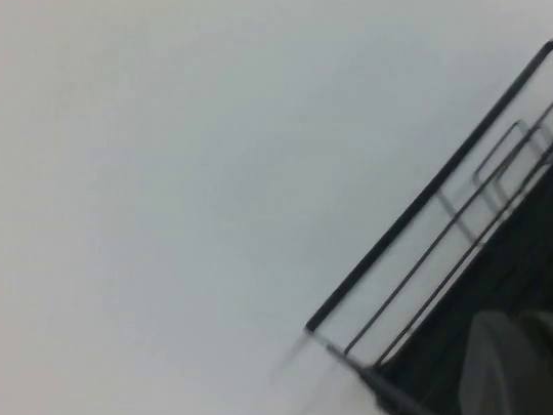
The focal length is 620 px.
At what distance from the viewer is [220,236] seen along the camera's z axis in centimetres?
54.1

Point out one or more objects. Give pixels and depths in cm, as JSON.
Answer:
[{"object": "rack", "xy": [437, 187], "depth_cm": 60.6}]

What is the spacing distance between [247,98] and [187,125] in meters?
0.057

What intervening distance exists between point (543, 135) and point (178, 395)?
45.7cm

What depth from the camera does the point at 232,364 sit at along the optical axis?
583 millimetres

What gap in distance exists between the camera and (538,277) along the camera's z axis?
60.4 cm

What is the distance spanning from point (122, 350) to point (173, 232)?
0.109 metres

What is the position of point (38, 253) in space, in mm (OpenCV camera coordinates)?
(-180, 35, 473)

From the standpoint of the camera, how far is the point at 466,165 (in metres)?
0.643

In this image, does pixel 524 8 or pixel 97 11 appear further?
pixel 524 8

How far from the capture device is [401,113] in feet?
1.968

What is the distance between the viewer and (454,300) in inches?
25.16

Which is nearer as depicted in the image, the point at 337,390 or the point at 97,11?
the point at 97,11

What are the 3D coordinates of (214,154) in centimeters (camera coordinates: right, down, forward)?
(-5.2, -4.5, 52.5)

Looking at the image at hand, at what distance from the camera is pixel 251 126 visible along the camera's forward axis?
1.753ft

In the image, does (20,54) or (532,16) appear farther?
(532,16)

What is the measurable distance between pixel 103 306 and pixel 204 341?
0.101 meters

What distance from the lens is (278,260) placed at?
575 millimetres
